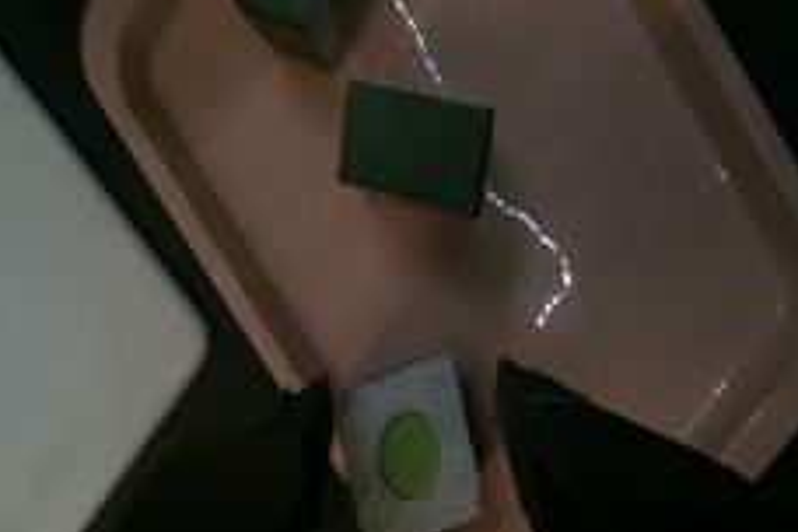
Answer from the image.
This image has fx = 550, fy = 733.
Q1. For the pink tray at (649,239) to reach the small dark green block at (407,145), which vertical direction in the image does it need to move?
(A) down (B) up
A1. (B)

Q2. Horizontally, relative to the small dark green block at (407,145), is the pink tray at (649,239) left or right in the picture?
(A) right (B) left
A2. (A)

